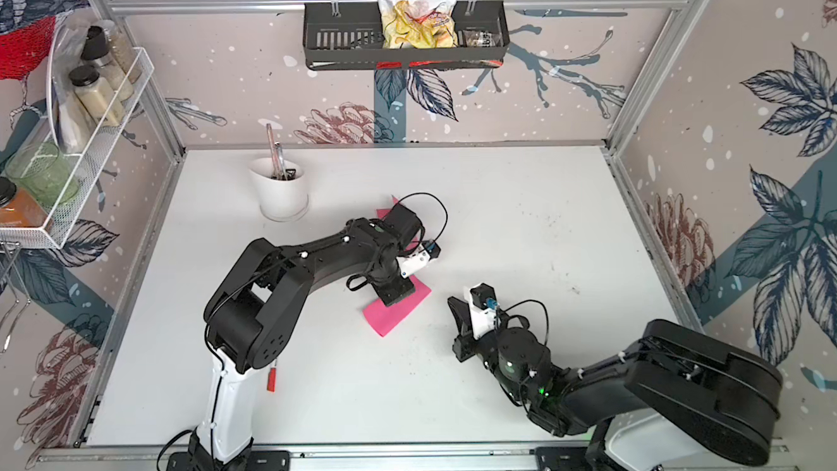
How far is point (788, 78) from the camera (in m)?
0.752
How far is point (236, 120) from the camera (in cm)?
122.8
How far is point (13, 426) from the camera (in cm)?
73.5
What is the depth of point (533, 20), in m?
1.037
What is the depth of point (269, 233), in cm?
107.9
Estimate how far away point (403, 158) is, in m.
1.239
